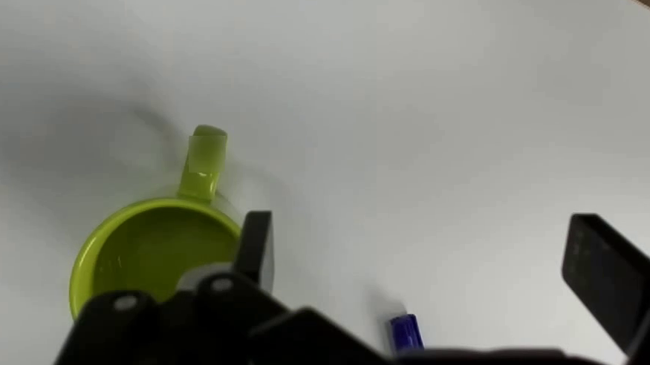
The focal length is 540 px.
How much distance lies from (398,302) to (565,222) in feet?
0.44

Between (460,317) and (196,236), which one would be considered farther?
(460,317)

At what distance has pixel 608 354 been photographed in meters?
0.41

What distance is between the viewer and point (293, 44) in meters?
0.34

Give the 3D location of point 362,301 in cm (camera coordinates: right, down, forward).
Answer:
(2.5, 8.0, 36.7)

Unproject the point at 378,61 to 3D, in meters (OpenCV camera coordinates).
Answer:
(0.035, -0.080, 0.356)

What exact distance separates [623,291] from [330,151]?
0.24 meters

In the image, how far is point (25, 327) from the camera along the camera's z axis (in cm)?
32.8

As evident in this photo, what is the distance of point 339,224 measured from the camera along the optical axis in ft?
1.18

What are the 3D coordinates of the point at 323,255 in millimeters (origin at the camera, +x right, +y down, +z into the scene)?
(-1, 48, 359)

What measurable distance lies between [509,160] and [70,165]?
0.29 meters

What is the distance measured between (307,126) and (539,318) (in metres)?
0.22

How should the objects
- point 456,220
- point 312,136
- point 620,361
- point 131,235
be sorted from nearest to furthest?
1. point 131,235
2. point 312,136
3. point 456,220
4. point 620,361

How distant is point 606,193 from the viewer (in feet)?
1.30

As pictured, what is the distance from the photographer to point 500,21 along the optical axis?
370 millimetres

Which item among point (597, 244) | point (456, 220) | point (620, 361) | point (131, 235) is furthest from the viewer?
point (620, 361)

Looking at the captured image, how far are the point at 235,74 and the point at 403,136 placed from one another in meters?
0.12

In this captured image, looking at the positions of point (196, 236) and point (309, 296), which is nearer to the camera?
point (196, 236)

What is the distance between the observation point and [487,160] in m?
0.38

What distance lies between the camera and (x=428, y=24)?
36.0cm

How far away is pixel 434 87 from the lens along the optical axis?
365 millimetres

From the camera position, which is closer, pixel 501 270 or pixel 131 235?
pixel 131 235

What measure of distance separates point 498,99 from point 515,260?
0.11m
